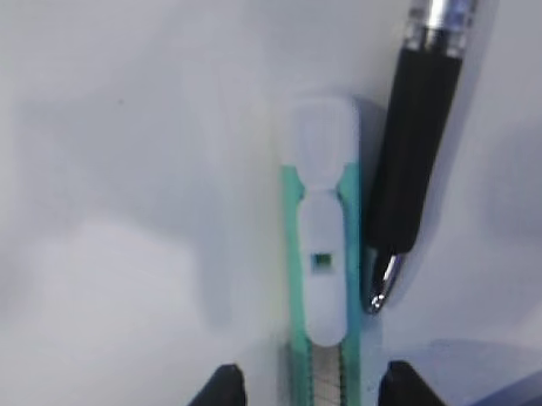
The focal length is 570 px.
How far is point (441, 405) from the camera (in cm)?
9.8
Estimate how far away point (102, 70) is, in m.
0.115
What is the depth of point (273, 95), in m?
0.117
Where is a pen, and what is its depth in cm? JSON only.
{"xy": [431, 59], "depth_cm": 10.5}
